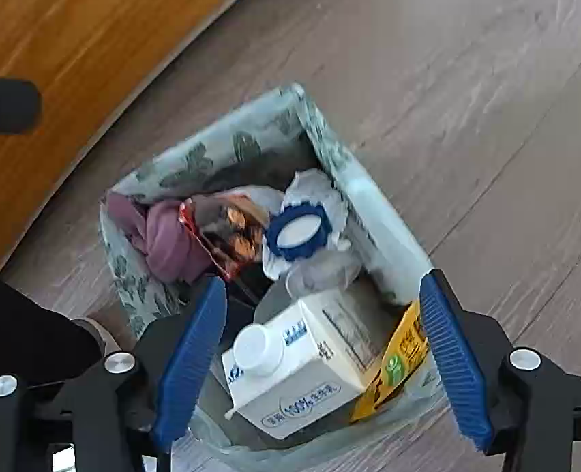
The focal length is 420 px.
Looking at this photo, what's the depth of the spot at pixel column 461, row 123 (centimeters)? Answer in JSON.
=> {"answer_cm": 48.3}
Looking at this photo, what's the depth of the spot at pixel column 191, row 152 (centimeters)? Answer in JSON.
=> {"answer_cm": 33.3}
Looking at this photo, what's the depth of the spot at pixel column 57, row 219 (centimeters)? Answer in JSON.
=> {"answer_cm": 66.0}
Looking at this photo, what's the depth of the spot at pixel column 225, row 239 (centimeters)? Answer in JSON.
=> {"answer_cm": 33.7}
Looking at this photo, what's the depth of the spot at pixel column 244, row 125 (centimeters)? Answer in JSON.
=> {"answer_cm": 32.2}
